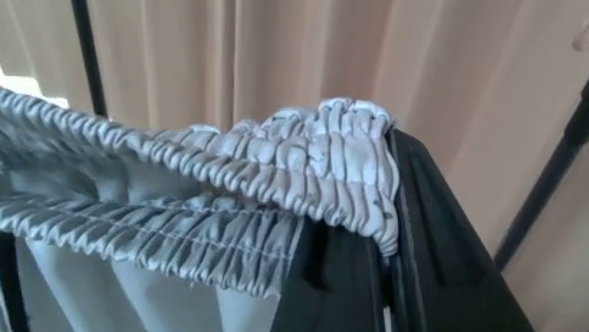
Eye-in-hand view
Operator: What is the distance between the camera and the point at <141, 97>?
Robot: about 1199 millimetres
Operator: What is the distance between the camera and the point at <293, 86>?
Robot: about 921 millimetres
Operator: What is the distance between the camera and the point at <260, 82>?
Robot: about 981 millimetres
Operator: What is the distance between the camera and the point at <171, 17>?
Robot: about 1027 millimetres
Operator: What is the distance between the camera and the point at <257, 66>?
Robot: about 957 millimetres
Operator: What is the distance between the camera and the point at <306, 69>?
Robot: about 875 millimetres
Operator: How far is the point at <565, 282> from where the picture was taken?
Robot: about 870 millimetres
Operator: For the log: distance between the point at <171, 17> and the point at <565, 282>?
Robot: about 985 millimetres
